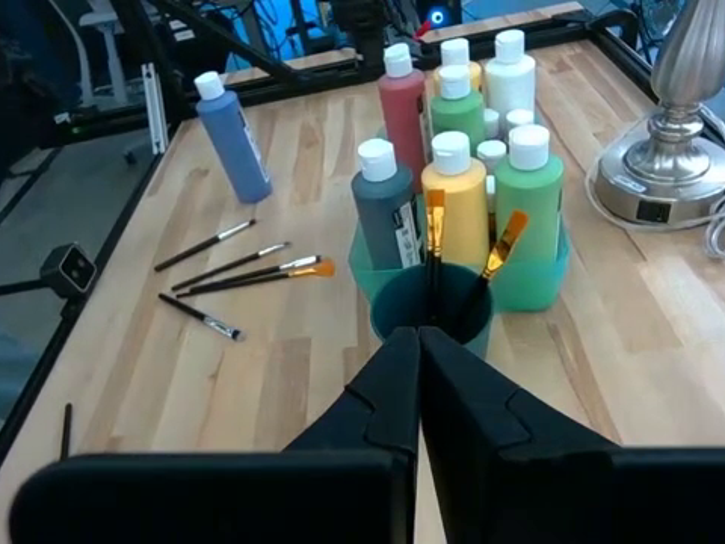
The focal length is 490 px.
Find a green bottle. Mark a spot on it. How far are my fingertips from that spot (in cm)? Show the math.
Where the fingertips would meet: pixel (427, 352), depth ≈ 10.9 cm
Green bottle: pixel (453, 106), depth ≈ 44.7 cm
Ahead = object depth - fingertip depth = 44.7 - 10.9 = 33.8 cm
Right of the fingertips ≈ 5.7 cm
Down from the fingertips ≈ -16.7 cm
Straight-line distance = sqrt(ahead^2 + right^2 + down^2) = sqrt(33.8^2 + 5.7^2 + (-16.7)^2) = 38.1 cm
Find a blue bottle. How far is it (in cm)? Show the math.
Position in the image: (219, 106)
Edges: (204, 75), (259, 200)
Size in pixels = sqrt((259 - 204)^2 + (200 - 75)^2) = 137 px
Actual size ≈ 16.5 cm
Distance from the camera = focal length * actual size / size in pixels = 490 * 16.5 / 137 = 59.0 cm
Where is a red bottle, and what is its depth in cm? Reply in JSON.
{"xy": [404, 80], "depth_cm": 50.1}
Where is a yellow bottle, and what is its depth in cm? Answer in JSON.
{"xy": [453, 174], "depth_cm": 35.9}
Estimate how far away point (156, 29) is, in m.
0.800
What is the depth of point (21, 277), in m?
2.150
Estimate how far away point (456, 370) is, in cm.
8.1
